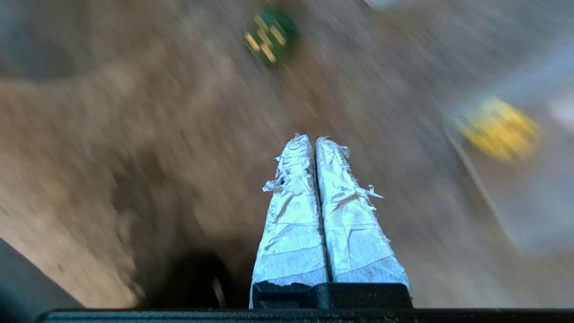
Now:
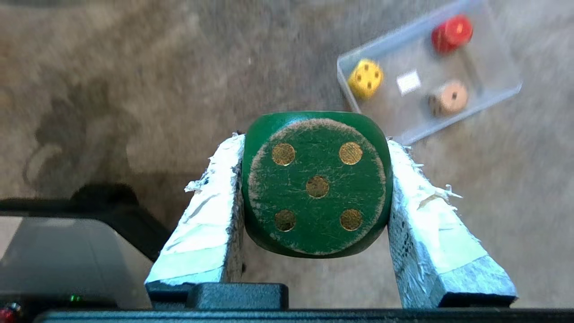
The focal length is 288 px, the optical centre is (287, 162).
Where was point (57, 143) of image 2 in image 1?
[134, 213]
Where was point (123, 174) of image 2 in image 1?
[201, 239]
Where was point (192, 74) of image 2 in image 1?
[240, 132]
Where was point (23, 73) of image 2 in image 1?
[79, 151]
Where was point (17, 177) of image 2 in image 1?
[114, 242]
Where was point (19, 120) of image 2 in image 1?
[95, 194]
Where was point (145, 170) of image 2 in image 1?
[218, 232]
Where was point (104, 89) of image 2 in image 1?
[154, 159]
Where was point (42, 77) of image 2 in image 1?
[95, 152]
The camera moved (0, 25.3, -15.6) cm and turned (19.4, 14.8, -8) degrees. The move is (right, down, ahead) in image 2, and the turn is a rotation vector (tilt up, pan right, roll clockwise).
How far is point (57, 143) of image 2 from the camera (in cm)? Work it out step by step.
Match in image 1: (134, 213)
Lens distortion: small
Without the rotation = (134, 213) rotated by (-19.4, -14.8, 8) degrees = (-28, 312)
Shift in y = 312 − 143 = 169 px
Pixels from centre = 312 − 162 = 150 px
Depth = (focal length × move down − pixels from centre × move ahead) / shift = (288 × 25.3 − 150 × (-15.6)) / 169 = (7286.4 − (-2340)) / 169 = 9626.4 / 169 = 57.0 cm
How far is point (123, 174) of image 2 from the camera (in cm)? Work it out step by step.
Match in image 1: (201, 239)
Lens distortion: small
Without the rotation = (201, 239) rotated by (-19.4, -14.8, 8) degrees = (63, 356)
Shift in y = 356 − 174 = 182 px
Pixels from centre = 356 − 162 = 194 px
Depth = (focal length × move down − pixels from centre × move ahead) / shift = (288 × 25.3 − 194 × (-15.6)) / 182 = (7286.4 − (-3026.4)) / 182 = 10312.8 / 182 = 56.7 cm
